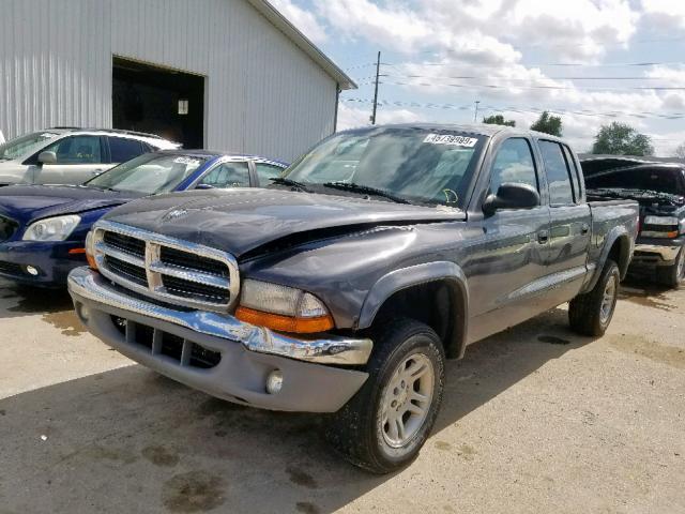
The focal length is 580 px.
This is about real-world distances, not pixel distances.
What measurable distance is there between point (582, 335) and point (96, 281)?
458 centimetres

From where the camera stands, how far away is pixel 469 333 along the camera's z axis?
3.41 meters

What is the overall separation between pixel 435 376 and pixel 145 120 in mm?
21621

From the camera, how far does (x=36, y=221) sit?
497 cm

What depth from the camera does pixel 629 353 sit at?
5.32 m

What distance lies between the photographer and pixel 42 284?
4.96 m

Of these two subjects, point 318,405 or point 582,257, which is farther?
point 582,257

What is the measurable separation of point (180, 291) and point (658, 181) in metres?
8.68

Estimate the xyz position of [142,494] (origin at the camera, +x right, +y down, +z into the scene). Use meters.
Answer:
(-0.90, 1.06, 2.59)

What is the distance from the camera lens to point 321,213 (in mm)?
2785

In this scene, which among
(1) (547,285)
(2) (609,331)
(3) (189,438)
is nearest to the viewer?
(3) (189,438)

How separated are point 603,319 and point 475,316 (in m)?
2.91

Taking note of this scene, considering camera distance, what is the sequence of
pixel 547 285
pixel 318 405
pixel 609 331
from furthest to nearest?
pixel 609 331 > pixel 547 285 > pixel 318 405

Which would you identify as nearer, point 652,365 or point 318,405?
point 318,405

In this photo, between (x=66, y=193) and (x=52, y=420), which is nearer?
(x=52, y=420)

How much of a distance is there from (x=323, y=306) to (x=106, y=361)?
7.83ft

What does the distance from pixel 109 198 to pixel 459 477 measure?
408cm

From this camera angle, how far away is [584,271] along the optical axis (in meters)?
4.88

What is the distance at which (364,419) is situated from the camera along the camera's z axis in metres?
2.66

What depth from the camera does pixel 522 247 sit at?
12.4ft

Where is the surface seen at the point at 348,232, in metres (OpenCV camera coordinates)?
(0.03, -0.11, 2.74)

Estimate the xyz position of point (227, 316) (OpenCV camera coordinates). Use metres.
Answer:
(-0.49, 0.25, 2.47)

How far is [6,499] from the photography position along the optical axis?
8.13 ft
